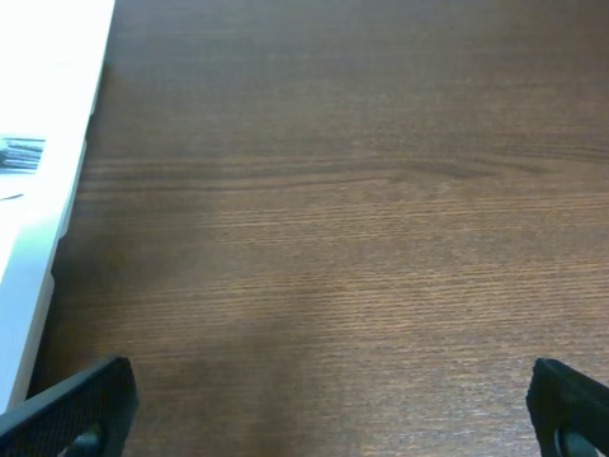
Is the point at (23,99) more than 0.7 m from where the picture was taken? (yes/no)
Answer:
no
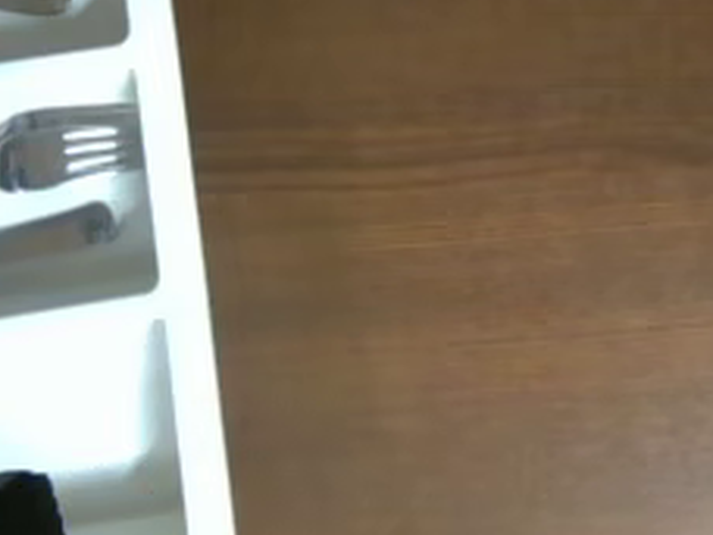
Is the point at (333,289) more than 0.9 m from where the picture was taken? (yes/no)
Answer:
no
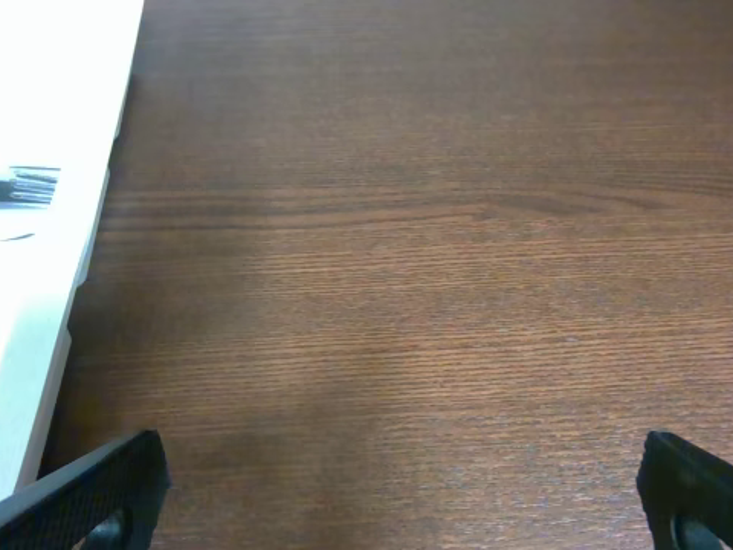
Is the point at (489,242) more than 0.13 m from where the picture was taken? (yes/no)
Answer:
yes
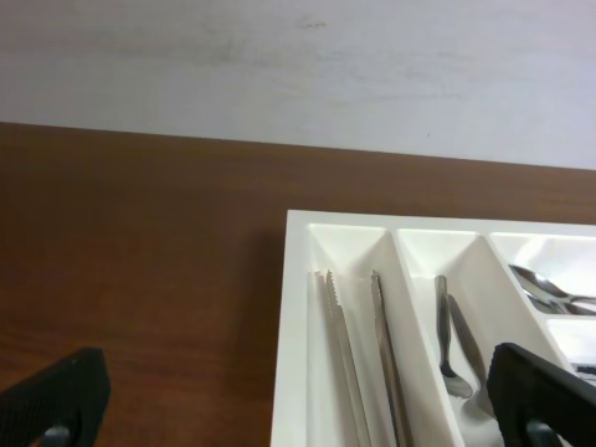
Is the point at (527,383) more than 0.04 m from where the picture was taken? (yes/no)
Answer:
yes
